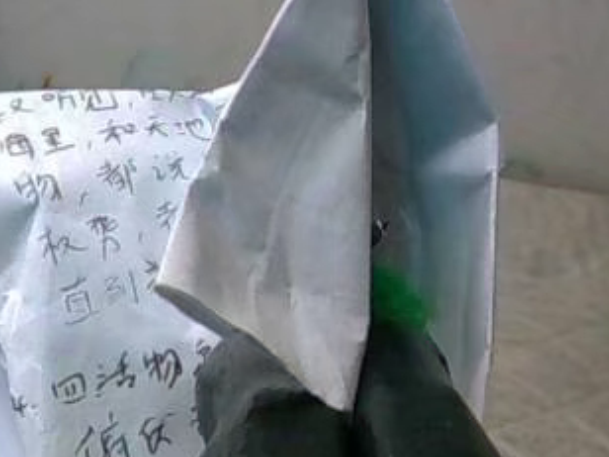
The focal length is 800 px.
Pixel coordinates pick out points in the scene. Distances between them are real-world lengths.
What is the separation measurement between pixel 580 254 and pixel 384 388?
1.037 m

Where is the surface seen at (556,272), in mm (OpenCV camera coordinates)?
(307, 55, 1004)

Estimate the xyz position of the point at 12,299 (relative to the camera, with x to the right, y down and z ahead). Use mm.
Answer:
(-42, 10, 114)

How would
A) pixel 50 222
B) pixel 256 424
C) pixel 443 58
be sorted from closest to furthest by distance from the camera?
pixel 256 424 → pixel 443 58 → pixel 50 222

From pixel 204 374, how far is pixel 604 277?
3.188 ft

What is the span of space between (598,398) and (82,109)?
2.461 ft

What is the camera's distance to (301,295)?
0.082 metres

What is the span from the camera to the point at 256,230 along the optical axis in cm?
8.4

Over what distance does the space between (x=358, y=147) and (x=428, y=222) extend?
0.079 feet

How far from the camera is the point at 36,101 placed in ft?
0.428

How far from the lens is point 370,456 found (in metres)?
0.067

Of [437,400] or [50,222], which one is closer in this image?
[437,400]

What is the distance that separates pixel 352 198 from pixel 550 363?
79.8 centimetres

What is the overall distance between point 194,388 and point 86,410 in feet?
0.050

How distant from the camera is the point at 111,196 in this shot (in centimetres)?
12.2

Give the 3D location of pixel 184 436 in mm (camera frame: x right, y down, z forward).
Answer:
(-16, 28, 105)

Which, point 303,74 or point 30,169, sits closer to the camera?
point 303,74

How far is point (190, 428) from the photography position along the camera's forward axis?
105 mm

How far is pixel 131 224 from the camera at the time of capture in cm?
12.0

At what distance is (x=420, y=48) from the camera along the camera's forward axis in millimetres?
96

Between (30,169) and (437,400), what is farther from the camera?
(30,169)

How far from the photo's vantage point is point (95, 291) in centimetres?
11.3

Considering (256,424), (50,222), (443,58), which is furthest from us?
(50,222)
